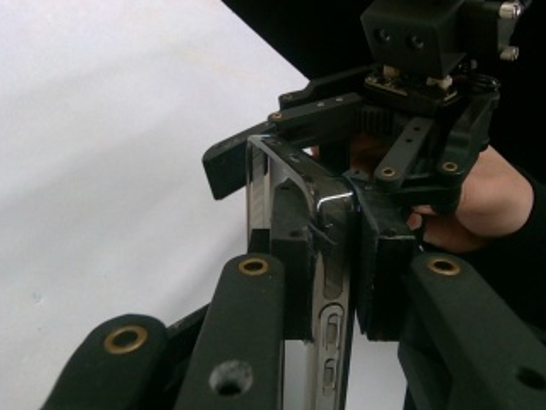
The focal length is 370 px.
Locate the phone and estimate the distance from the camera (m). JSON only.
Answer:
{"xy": [325, 212], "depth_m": 0.088}

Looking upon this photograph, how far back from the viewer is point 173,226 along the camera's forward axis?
0.880 ft

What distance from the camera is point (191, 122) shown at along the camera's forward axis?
336 mm

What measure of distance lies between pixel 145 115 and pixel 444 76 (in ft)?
0.77

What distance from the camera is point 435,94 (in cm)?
17.2

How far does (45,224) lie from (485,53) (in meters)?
0.25

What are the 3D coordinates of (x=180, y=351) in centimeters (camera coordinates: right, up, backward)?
(-1.7, -2.7, -6.9)

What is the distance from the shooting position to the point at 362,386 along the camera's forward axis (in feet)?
0.91

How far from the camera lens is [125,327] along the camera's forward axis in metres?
0.06

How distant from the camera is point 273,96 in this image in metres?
0.42

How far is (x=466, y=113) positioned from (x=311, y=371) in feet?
0.43

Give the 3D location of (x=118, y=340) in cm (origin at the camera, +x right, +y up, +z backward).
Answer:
(-2.5, -2.2, -6.1)

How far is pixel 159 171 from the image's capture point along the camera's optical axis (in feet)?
0.94

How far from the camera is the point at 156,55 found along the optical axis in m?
0.36

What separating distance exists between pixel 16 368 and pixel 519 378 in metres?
0.21

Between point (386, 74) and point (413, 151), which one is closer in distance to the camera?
point (413, 151)

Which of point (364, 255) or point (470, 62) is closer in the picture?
point (364, 255)

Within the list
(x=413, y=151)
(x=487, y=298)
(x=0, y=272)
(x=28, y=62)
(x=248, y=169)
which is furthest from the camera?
(x=28, y=62)
